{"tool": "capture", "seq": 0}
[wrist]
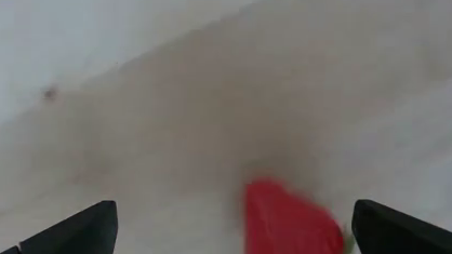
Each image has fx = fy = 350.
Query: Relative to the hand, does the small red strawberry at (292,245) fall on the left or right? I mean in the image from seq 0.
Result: That's right.
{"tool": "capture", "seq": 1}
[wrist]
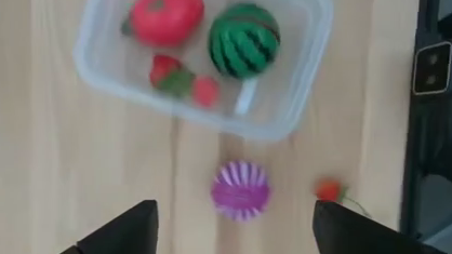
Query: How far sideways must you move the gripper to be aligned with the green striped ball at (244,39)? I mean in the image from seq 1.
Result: Probably 20 millimeters right.
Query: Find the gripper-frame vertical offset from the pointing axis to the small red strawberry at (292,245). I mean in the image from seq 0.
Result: Around 5 millimeters down, I think.
